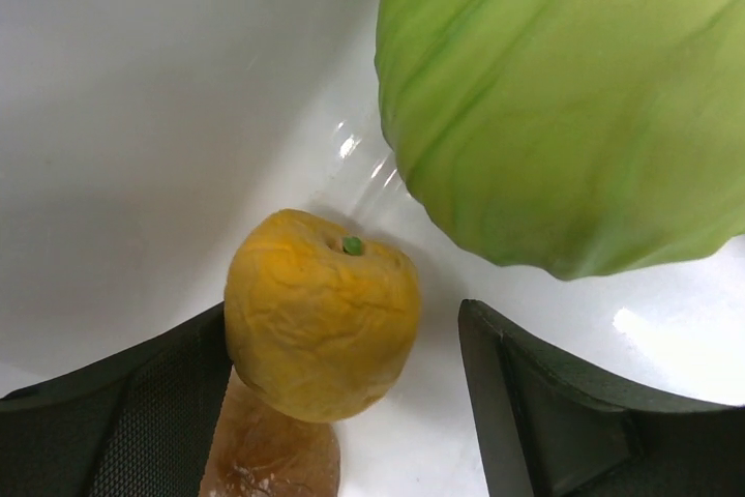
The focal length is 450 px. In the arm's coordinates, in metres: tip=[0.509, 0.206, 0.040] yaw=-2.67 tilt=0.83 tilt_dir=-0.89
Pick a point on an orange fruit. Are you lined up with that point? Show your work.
Orange fruit: pixel (321, 317)
Spot straight below the gripper: (348, 309)
Error right in the image ~ 0.003 m
Error up in the image ~ 0.005 m
Image right, in the arm's axes = (cos(yaw), sin(yaw)) = (cos(-2.67), sin(-2.67)) = (-0.891, -0.454)
Image up, in the arm's axes = (-sin(yaw), cos(yaw)) = (0.454, -0.891)
Move = error right * image right + error up * image up = 0.003 * (-0.891, -0.454) + 0.005 * (0.454, -0.891) = (0.000, -0.006) m
Goal = tip + move = (0.509, 0.206) + (0.000, -0.006) = (0.509, 0.200) m
Distance to move = sqrt(0.000**2 + (-0.006)**2) = 0.006 m
Lined up (within 0.02 m)? 0.006 < 0.02, so yes
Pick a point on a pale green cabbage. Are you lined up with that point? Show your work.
Pale green cabbage: pixel (590, 123)
Spot straight below the gripper: (348, 309)
Error right in the image ~ 0.056 m
Error up in the image ~ 0.044 m
Image right, in the arm's axes = (cos(yaw), sin(yaw)) = (cos(-2.67), sin(-2.67)) = (-0.891, -0.454)
Image up, in the arm's axes = (-sin(yaw), cos(yaw)) = (0.454, -0.891)
Move = error right * image right + error up * image up = 0.056 * (-0.891, -0.454) + 0.044 * (0.454, -0.891) = (-0.030, -0.065) m
Goal = tip + move = (0.509, 0.206) + (-0.030, -0.065) = (0.479, 0.141) m
Distance to move = sqrt((-0.030)**2 + (-0.065)**2) = 0.072 m
Lined up (within 0.02 m)? 0.072 >= 0.02, so no
